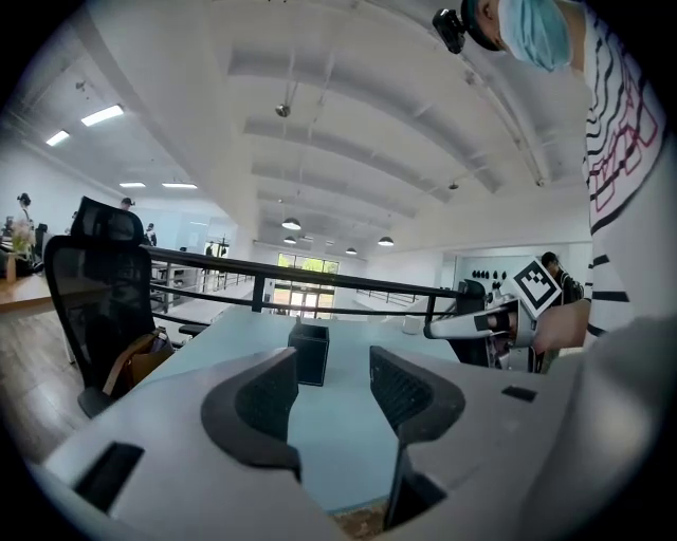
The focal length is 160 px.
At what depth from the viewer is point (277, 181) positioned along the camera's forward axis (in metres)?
4.561

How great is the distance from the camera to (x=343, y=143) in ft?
10.188

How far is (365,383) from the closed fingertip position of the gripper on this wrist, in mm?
363

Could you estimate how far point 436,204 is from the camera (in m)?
4.911

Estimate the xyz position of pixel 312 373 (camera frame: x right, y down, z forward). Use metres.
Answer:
(-0.060, 0.236, 0.326)

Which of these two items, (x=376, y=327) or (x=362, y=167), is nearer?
(x=376, y=327)

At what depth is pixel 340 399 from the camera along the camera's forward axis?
0.297 metres

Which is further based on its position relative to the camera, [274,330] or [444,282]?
[444,282]

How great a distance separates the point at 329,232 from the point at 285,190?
263.0cm

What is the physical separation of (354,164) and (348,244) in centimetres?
381.8

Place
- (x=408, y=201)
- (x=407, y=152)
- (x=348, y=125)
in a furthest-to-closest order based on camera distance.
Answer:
(x=408, y=201) → (x=407, y=152) → (x=348, y=125)

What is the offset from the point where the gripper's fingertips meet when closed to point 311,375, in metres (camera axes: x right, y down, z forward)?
(-0.070, 0.188, 0.216)

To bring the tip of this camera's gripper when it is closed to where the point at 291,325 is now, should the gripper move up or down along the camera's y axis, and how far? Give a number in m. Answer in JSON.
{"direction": "down", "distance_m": 0.217}

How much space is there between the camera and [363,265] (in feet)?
24.580

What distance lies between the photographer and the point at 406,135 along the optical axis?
2546 millimetres

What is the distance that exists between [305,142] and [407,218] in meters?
4.658

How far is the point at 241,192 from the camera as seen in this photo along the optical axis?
396.6 centimetres

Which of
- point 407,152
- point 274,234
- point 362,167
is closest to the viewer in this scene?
point 407,152

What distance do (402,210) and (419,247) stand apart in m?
1.552

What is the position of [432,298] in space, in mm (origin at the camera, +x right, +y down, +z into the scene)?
(884, 264, 1376)

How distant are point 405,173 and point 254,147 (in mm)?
4041

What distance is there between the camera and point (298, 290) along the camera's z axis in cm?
821.0

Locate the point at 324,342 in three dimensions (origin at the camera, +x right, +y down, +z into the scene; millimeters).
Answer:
(-31, 158, 329)

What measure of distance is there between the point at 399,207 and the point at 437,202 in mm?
1385

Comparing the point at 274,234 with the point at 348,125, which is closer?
the point at 348,125

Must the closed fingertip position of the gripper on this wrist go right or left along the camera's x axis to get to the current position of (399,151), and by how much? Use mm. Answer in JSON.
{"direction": "right", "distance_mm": 1398}

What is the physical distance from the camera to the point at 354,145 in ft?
10.296
